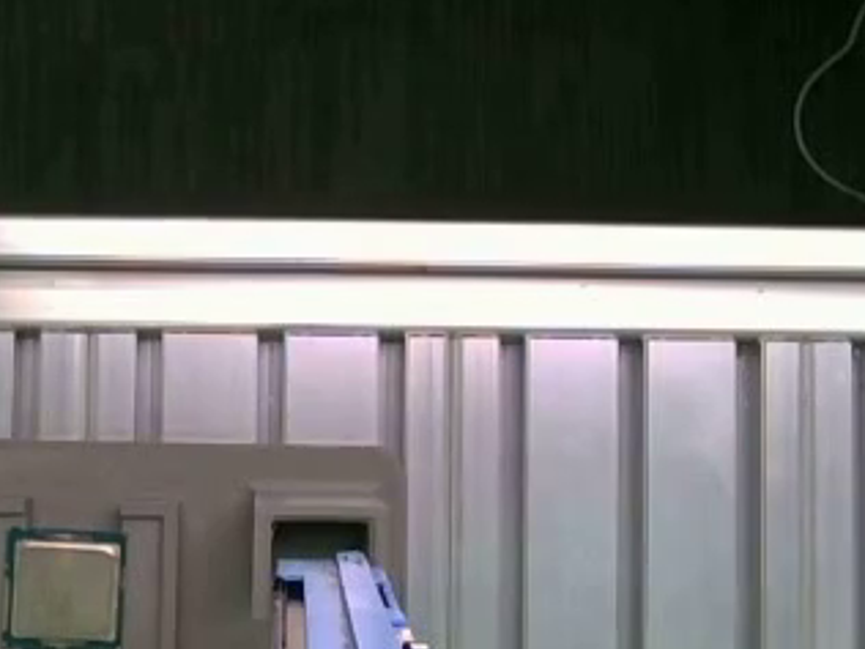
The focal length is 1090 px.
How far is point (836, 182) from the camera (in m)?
1.198
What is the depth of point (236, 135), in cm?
117.0
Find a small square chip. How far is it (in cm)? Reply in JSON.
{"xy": [67, 570], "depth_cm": 33.1}
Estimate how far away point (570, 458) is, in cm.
35.7
